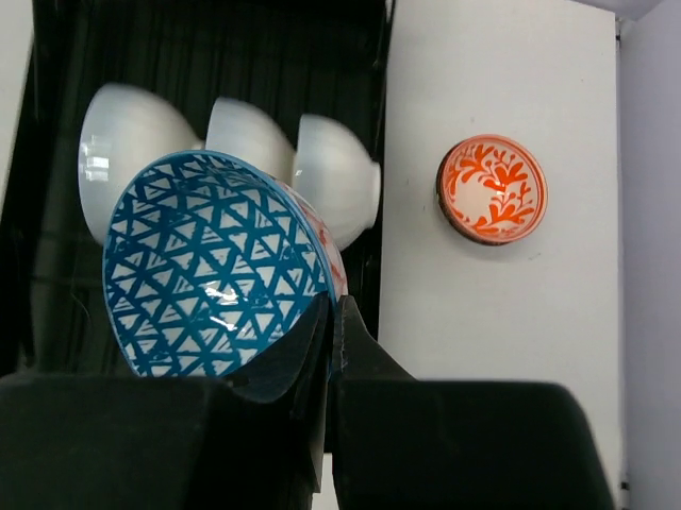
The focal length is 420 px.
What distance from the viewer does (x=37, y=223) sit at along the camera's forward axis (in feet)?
1.110

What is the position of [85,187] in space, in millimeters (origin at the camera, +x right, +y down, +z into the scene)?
(-168, -42, 265)

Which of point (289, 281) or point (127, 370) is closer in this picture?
point (289, 281)

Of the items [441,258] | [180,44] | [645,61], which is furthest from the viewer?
[645,61]

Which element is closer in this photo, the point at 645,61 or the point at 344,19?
the point at 344,19

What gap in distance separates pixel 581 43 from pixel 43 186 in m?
0.650

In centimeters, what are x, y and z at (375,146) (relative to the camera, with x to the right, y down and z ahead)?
(2.4, -9.7, 38.1)

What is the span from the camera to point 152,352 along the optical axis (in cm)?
19.5

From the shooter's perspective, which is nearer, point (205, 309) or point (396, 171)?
point (205, 309)

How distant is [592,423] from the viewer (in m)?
0.495

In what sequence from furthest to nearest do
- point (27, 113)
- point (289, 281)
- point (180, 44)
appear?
1. point (180, 44)
2. point (27, 113)
3. point (289, 281)

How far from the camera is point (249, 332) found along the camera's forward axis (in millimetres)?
212

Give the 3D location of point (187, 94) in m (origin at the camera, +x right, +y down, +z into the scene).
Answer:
(-0.157, -0.155, 0.406)

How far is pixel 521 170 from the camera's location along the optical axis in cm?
45.4

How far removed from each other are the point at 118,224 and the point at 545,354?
47.4cm

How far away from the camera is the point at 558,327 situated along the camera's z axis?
0.501 metres

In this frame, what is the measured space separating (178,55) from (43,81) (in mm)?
124

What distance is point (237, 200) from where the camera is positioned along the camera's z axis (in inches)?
7.62

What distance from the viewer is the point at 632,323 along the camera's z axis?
539 mm

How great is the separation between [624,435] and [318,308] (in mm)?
553

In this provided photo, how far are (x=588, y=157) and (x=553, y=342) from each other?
24.6 centimetres

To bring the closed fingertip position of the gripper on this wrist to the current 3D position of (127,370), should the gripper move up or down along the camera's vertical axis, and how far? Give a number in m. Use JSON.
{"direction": "down", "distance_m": 0.085}

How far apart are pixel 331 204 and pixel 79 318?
249mm

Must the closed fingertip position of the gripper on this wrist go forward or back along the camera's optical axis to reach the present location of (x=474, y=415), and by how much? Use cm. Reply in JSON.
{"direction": "back", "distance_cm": 11.7}

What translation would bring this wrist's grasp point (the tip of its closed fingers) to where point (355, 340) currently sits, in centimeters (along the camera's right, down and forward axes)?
(0.7, 0.2, -5.0)

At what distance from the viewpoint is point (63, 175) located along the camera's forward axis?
36.8 cm

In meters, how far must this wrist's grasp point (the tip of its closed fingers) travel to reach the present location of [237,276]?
0.082
